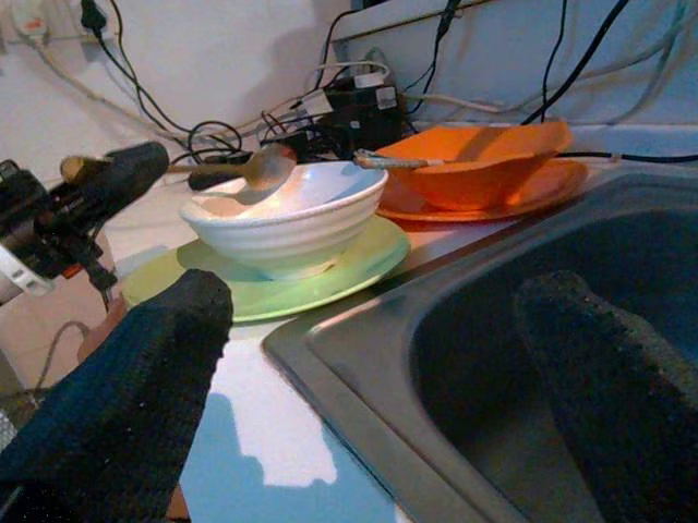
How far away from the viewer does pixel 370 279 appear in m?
0.286

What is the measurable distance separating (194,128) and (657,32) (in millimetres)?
702

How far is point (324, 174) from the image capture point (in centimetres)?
39.8

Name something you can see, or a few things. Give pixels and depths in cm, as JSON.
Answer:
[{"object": "wooden spoon", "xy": [244, 170], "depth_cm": 38.8}]

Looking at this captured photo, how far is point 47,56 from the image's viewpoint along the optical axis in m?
0.687

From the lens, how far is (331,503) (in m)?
0.164

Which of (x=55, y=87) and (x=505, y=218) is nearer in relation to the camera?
(x=505, y=218)

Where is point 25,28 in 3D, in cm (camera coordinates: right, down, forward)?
(-48.3, -34.4, 65.7)

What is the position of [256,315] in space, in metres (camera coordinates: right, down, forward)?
(-0.058, 0.037, 0.280)

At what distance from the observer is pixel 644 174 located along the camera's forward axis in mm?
430

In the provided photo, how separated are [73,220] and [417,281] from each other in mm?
234

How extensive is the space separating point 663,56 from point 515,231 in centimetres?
25.4

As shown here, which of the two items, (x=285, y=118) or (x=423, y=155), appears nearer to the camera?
(x=423, y=155)

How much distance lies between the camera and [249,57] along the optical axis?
827 mm

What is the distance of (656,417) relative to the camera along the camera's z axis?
6.2 centimetres

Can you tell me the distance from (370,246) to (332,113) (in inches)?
18.66

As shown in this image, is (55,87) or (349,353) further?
(55,87)

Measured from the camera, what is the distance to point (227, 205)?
0.371m
